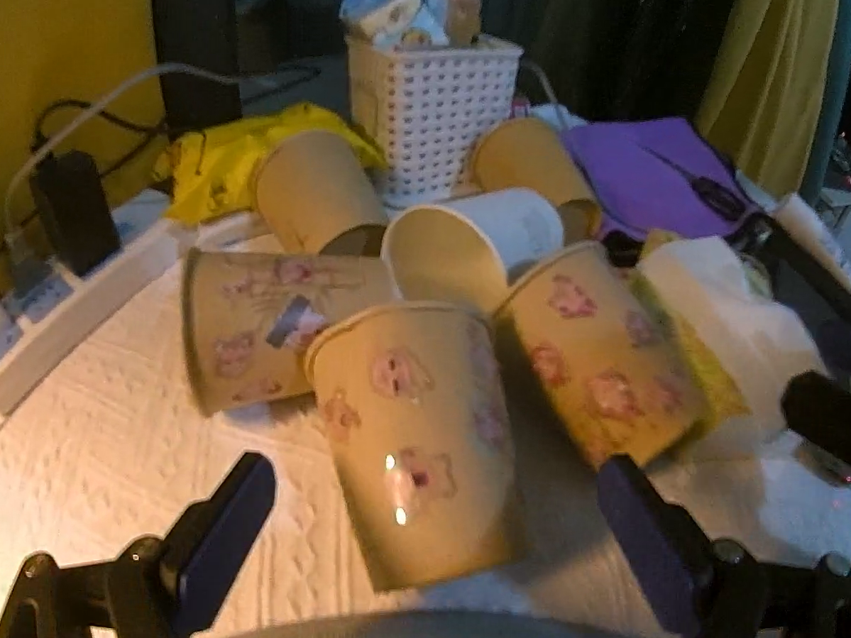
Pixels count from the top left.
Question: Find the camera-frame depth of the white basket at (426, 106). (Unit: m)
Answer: The camera sees the white basket at (426, 106) at a depth of 0.249 meters.

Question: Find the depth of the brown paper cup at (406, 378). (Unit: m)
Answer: The camera sees the brown paper cup at (406, 378) at a depth of 0.129 meters.

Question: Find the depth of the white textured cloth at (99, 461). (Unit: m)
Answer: The camera sees the white textured cloth at (99, 461) at a depth of 0.157 meters.

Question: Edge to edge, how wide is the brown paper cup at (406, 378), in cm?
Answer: The estimated width of the brown paper cup at (406, 378) is 5.6 centimeters.

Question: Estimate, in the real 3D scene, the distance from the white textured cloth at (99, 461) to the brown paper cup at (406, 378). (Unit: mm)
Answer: Measured in 3D, the distance from the white textured cloth at (99, 461) to the brown paper cup at (406, 378) is 162 millimeters.

